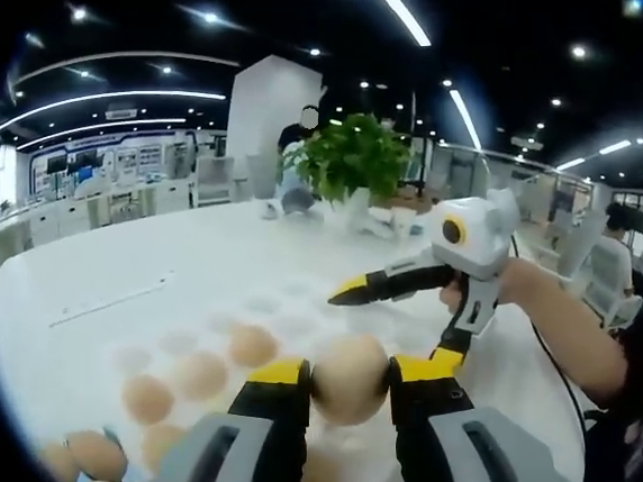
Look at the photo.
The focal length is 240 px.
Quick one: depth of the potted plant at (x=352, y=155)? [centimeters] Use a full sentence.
The potted plant at (x=352, y=155) appears at a camera distance of 56.7 cm.
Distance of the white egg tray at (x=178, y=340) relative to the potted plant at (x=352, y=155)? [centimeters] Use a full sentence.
Taking depth into account, the potted plant at (x=352, y=155) and the white egg tray at (x=178, y=340) are 53.7 cm apart.
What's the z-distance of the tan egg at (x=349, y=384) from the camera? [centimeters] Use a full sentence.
The tan egg at (x=349, y=384) appears at a camera distance of 9.0 cm.
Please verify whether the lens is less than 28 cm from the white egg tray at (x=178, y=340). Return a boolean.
true
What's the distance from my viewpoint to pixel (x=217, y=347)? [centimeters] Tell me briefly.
Pixel (x=217, y=347) has a depth from the camera of 18.2 cm.
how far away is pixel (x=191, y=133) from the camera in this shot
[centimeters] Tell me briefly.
Along the camera's viewing axis, pixel (x=191, y=133) is 461.5 cm out.
